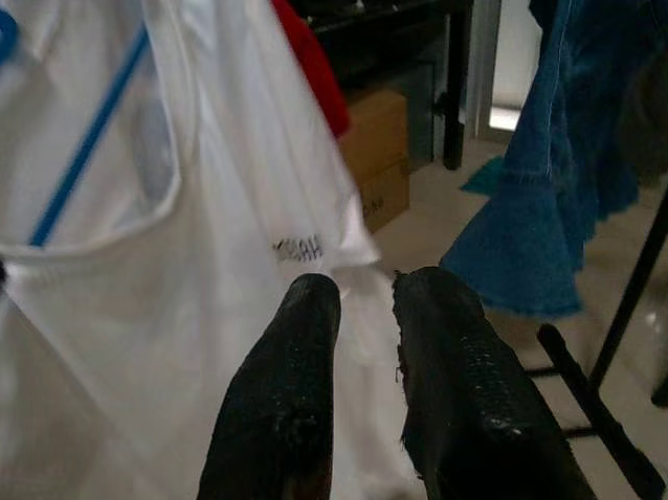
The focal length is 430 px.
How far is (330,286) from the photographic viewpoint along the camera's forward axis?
0.302 feet

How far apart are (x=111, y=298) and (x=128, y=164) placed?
0.077 meters

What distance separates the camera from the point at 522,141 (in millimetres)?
375

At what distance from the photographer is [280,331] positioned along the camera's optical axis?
75mm

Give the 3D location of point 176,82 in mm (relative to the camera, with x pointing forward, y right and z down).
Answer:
(249, -94, -100)

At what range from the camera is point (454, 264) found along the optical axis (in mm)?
425

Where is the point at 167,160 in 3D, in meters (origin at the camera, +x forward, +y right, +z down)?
(0.255, -0.101, -0.054)

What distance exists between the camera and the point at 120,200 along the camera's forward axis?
0.779 feet

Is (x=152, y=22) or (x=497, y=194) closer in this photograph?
(x=152, y=22)

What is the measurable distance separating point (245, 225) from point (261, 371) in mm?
232

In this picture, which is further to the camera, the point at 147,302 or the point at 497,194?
the point at 497,194

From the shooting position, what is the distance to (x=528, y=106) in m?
0.370

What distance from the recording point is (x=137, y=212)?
0.806ft

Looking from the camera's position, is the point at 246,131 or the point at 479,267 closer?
the point at 246,131

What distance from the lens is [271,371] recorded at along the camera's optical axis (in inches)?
2.57

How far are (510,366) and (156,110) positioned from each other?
0.246 m

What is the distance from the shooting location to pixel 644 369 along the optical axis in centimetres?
91.0

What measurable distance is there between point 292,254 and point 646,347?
3.259 feet

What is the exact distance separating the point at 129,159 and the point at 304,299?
201 mm

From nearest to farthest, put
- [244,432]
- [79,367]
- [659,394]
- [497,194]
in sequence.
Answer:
[244,432], [79,367], [497,194], [659,394]

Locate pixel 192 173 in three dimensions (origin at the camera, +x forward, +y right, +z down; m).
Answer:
(0.265, -0.089, -0.049)

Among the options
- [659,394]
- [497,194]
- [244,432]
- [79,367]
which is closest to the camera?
[244,432]

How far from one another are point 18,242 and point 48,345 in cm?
5.8
